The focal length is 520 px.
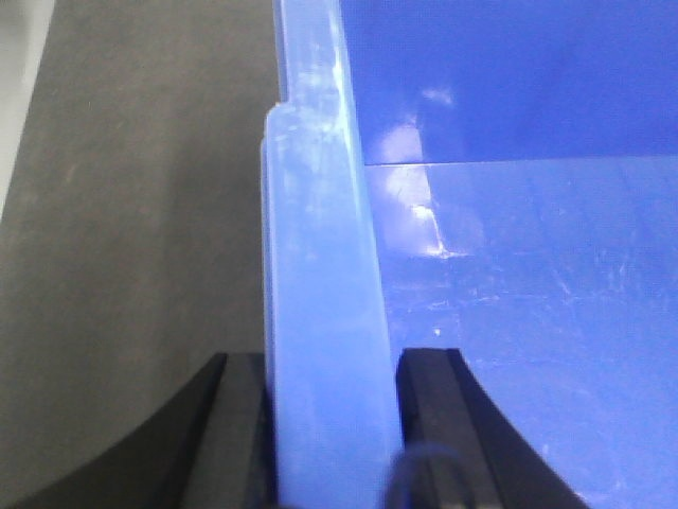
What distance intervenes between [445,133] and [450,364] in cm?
21.9

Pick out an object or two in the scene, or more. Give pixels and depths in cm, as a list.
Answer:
- blue bin (530,318): 28.1 cm

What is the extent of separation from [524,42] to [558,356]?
0.157m

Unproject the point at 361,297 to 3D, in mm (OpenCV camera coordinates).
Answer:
(7, 13, 105)

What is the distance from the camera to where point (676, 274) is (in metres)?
0.235

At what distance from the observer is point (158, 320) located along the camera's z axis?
44.6 cm

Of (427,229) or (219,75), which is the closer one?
(427,229)

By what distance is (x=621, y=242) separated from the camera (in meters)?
0.308

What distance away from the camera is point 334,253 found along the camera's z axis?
110mm

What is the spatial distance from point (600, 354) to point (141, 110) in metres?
0.500

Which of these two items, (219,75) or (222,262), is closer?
(222,262)

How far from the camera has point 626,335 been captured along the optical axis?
0.922ft

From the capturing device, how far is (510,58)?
0.821 ft

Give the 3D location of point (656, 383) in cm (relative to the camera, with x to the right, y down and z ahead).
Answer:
(16.9, 7.8, 27.0)

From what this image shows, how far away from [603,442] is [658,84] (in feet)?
0.599

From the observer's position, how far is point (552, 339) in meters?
0.276

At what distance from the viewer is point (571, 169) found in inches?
12.90

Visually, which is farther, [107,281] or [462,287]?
[107,281]
